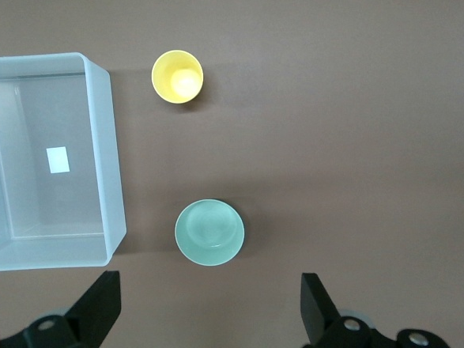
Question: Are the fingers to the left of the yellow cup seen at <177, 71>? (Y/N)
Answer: N

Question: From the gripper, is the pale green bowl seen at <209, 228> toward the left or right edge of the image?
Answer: left

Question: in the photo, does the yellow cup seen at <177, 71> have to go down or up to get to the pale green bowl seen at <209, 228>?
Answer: down

